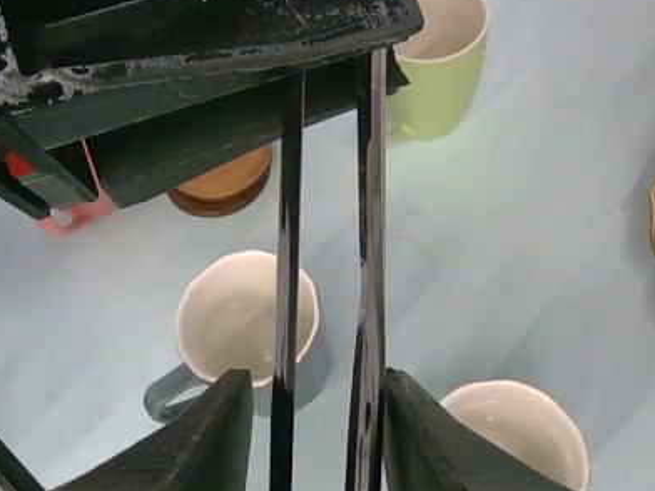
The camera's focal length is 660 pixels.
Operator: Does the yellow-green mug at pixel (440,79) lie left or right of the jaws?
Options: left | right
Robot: right
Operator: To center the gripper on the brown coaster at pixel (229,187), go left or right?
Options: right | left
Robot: left
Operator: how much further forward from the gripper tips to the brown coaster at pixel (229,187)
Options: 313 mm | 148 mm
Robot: 313 mm
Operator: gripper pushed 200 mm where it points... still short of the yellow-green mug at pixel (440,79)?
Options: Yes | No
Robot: Yes
